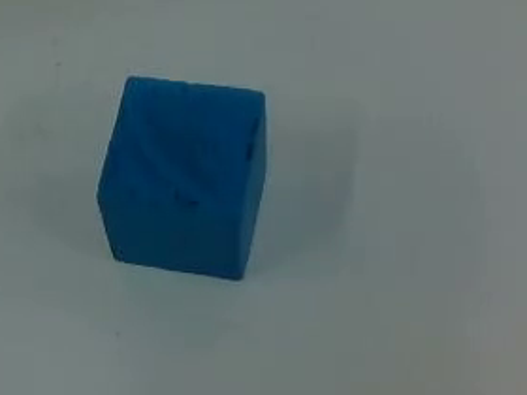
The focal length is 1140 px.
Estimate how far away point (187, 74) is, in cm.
46.0
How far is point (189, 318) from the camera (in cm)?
41.6
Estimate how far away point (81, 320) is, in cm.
41.9
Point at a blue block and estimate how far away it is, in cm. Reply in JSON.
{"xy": [185, 164], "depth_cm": 37.9}
